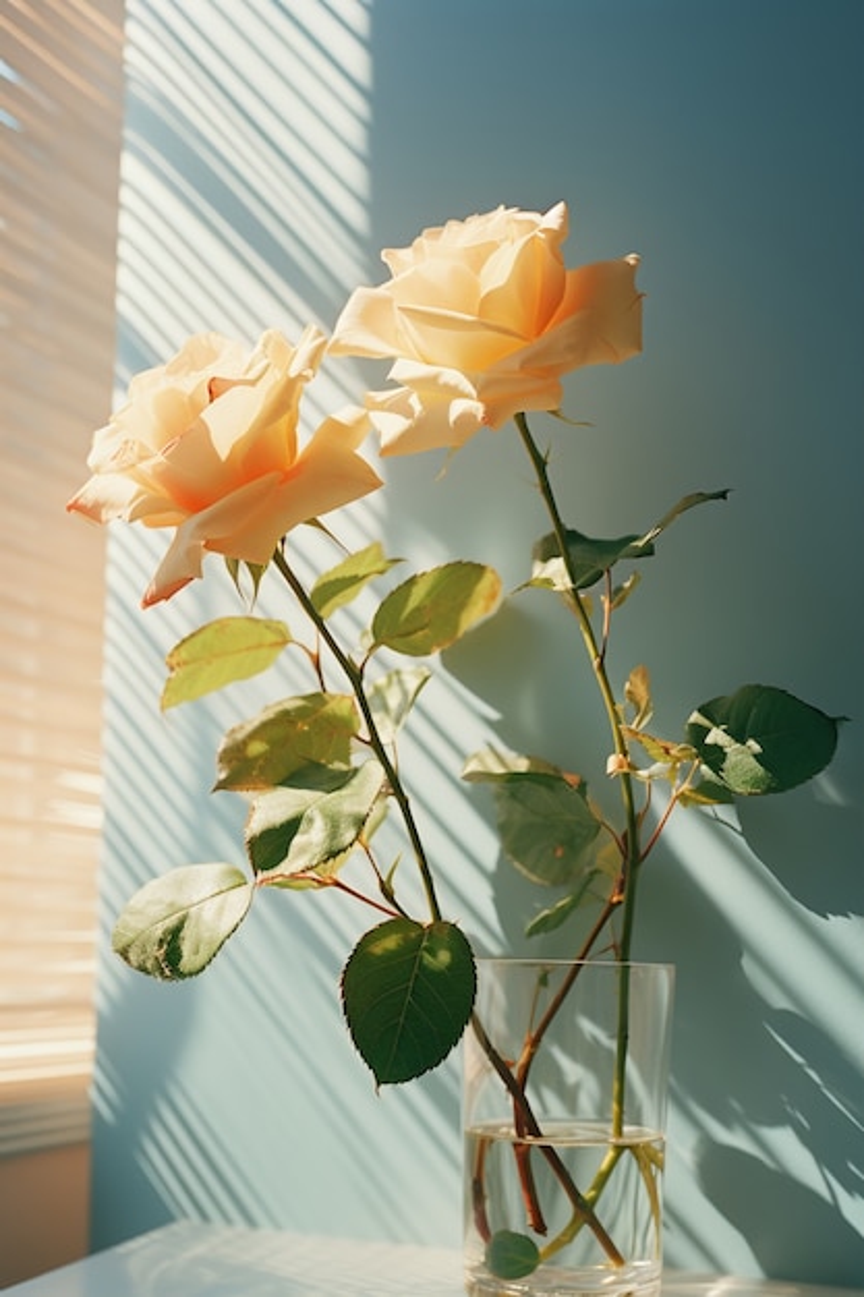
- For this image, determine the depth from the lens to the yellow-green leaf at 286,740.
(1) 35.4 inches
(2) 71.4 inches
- (1) 35.4 inches
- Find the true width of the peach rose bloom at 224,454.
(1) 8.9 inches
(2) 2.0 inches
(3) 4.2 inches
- (3) 4.2 inches
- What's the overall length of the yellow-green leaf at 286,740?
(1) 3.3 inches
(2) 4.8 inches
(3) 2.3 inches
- (3) 2.3 inches
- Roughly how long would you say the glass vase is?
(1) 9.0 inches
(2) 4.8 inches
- (2) 4.8 inches
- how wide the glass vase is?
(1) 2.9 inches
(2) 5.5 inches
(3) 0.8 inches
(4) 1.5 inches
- (1) 2.9 inches
